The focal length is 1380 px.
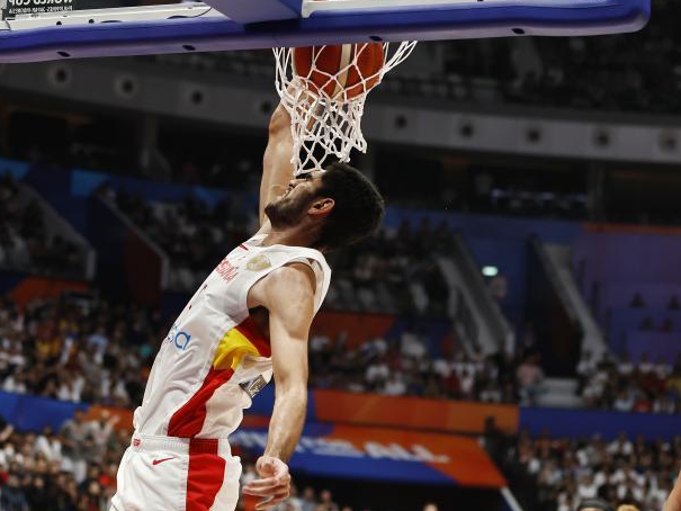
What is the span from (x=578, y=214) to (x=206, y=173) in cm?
895

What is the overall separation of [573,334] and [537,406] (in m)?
4.80

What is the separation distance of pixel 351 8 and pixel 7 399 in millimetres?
16074

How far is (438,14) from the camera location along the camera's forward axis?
5.06 m

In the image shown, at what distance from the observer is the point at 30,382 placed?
21.3 metres

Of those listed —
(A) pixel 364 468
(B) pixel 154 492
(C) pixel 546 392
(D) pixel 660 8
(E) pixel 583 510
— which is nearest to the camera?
(B) pixel 154 492

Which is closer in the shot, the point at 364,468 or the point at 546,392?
the point at 364,468

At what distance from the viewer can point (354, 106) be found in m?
5.88

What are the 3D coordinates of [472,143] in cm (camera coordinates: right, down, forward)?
(311, -265, 3245)

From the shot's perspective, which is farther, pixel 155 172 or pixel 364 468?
pixel 155 172

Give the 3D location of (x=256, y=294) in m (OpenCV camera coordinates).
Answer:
(-0.27, 0.13, 4.46)

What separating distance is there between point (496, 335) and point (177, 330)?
88.8 ft

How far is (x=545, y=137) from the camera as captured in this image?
3260cm

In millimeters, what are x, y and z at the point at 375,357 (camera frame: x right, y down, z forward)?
(707, 2061, 27809)

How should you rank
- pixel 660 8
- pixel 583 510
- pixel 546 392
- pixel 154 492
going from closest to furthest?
pixel 154 492 → pixel 583 510 → pixel 546 392 → pixel 660 8

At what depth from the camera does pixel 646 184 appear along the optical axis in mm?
35776

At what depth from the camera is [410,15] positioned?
5.09 meters

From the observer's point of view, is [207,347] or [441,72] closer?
[207,347]

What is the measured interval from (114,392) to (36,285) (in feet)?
13.9

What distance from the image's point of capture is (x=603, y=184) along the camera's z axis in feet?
115

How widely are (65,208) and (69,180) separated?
0.60m

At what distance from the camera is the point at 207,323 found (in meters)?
4.51

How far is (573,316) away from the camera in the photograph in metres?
31.5
